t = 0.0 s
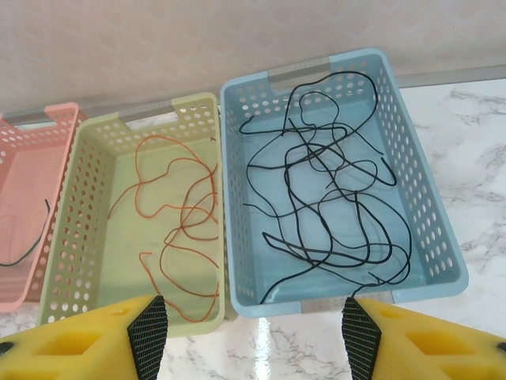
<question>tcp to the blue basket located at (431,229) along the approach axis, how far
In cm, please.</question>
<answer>19.5 centimeters.</answer>
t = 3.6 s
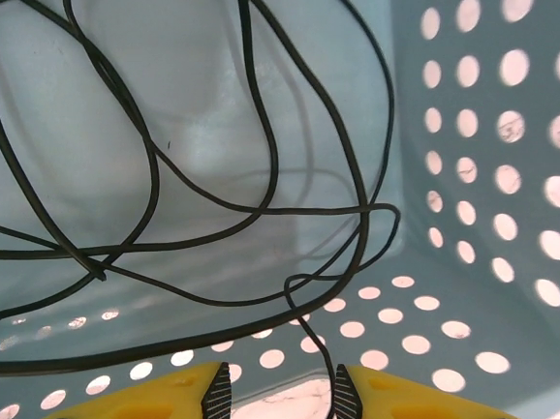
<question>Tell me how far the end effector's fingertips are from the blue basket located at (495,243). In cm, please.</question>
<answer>7.9 centimeters.</answer>
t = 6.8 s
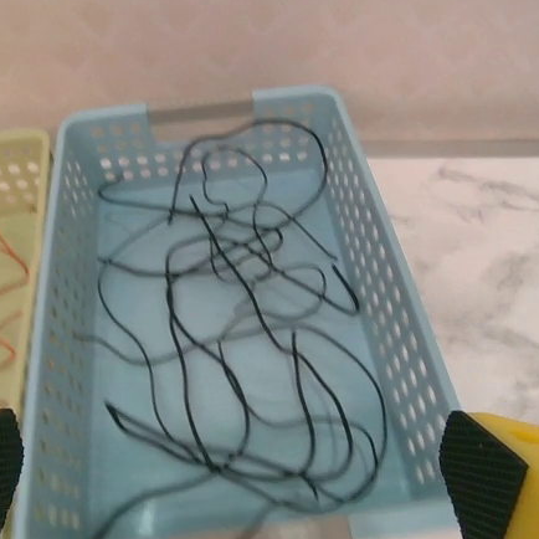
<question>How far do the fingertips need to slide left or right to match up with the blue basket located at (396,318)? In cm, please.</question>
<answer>Right by 9.7 centimeters.</answer>
